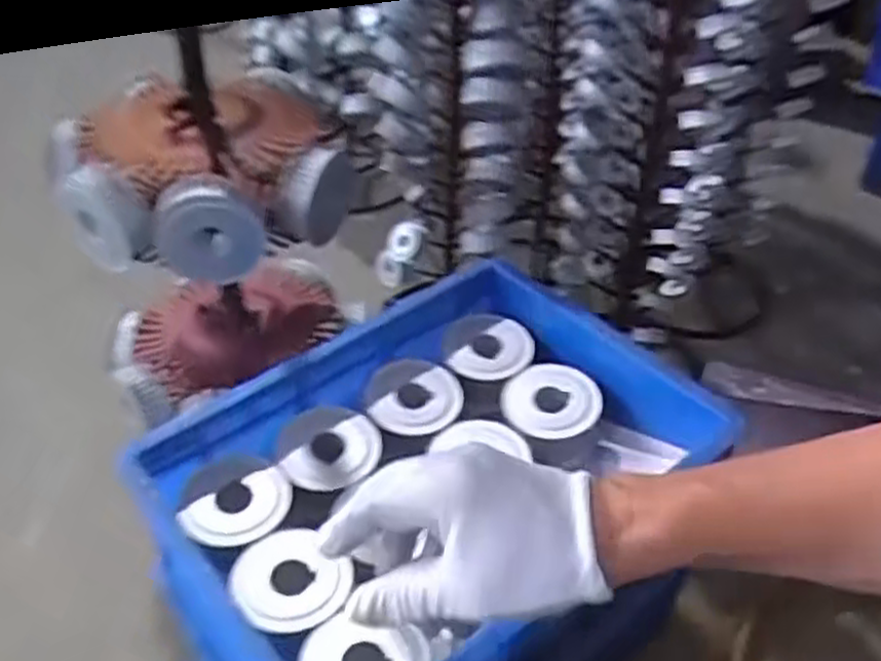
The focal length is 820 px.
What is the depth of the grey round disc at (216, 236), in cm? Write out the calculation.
Opposite edges: (152, 232), (266, 232)
Physical size ≈ 10.1 cm
Apparent size = 266 - 152 = 114 px
Distance from the camera = focal length × physical size / apparent size = 820 × 10.1 / 114 = 72.6 cm
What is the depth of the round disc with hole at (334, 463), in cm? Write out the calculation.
Opposite edges: (279, 460), (379, 460)
Physical size ≈ 8.3 cm
Apparent size = 379 - 279 = 100 px
Distance from the camera = focal length × physical size / apparent size = 820 × 8.3 / 100 = 68.1 cm
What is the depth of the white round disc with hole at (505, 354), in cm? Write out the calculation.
Opposite edges: (442, 349), (535, 349)
Physical size ≈ 8.8 cm
Apparent size = 535 - 442 = 93 px
Distance from the camera = focal length × physical size / apparent size = 820 × 8.8 / 93 = 77.6 cm
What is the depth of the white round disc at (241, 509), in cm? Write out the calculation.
Opposite edges: (183, 501), (292, 501)
Physical size ≈ 8.5 cm
Apparent size = 292 - 183 = 109 px
Distance from the camera = focal length × physical size / apparent size = 820 × 8.5 / 109 = 63.9 cm
